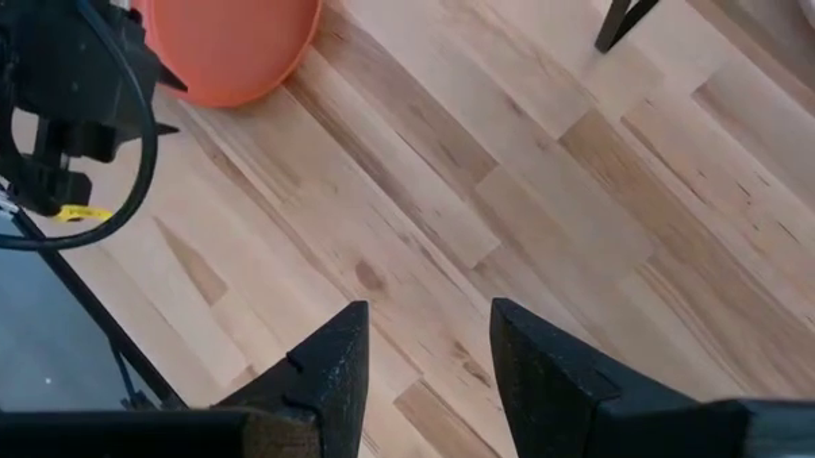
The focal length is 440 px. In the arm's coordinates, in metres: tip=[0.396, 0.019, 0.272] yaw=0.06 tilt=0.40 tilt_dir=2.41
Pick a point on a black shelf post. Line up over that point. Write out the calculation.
Black shelf post: at (626, 20)
Spot straight below the gripper: (497, 241)
Error right in the image: about 0.095 m
Error up in the image: about 0.175 m
Image right, in the arm's axes = (cos(yaw), sin(yaw)) = (cos(0.06), sin(0.06)) = (0.998, 0.060)
Image up, in the arm's axes = (-sin(yaw), cos(yaw)) = (-0.060, 0.998)
Move = error right * image right + error up * image up = 0.095 * (0.998, 0.060) + 0.175 * (-0.060, 0.998) = (0.084, 0.180) m
Goal = tip + move = (0.396, 0.019) + (0.084, 0.180) = (0.480, 0.199) m
Length of the move = sqrt(0.084^2 + 0.180^2) = 0.199 m
Lined up before moving (within 0.02 m)? 0.199 >= 0.02, so no
